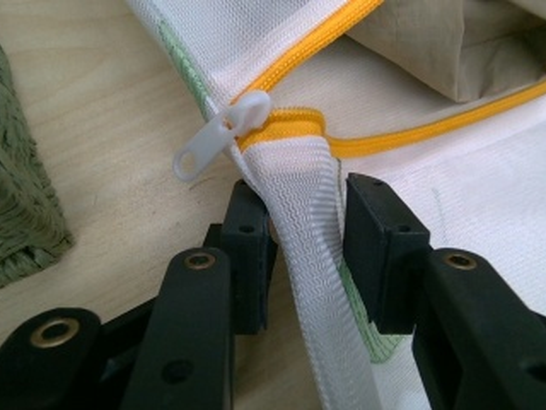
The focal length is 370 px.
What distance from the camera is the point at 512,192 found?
0.128 meters

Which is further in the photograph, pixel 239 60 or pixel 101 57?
pixel 101 57

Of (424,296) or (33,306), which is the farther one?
(33,306)

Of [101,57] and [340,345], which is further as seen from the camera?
[101,57]

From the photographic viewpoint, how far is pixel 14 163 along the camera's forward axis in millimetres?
89

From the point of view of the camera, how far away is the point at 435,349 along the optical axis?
0.065 m

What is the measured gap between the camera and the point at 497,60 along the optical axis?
14.6 cm

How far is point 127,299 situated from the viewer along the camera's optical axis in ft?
0.339

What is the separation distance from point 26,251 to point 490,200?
5.49 inches

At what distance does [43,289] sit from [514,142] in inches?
6.51

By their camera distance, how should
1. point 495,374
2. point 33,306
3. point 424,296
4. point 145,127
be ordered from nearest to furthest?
point 495,374
point 424,296
point 33,306
point 145,127

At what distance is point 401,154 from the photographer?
0.411ft

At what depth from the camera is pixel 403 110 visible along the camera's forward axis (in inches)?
5.43

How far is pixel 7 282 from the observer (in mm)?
99

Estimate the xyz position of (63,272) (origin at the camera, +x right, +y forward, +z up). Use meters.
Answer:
(-0.058, 0.104, -0.019)

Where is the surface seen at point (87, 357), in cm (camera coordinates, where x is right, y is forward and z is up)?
(-2.8, 5.6, -2.3)

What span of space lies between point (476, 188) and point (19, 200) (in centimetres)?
13.1

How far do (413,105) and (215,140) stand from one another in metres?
0.086

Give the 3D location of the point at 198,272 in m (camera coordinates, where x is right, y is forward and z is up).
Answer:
(-0.013, 0.068, -0.012)

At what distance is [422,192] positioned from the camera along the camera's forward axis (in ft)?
0.394

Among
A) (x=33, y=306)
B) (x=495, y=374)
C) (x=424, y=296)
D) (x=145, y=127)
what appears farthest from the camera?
(x=145, y=127)

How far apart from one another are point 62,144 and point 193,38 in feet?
0.190

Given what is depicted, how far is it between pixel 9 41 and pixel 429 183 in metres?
0.149
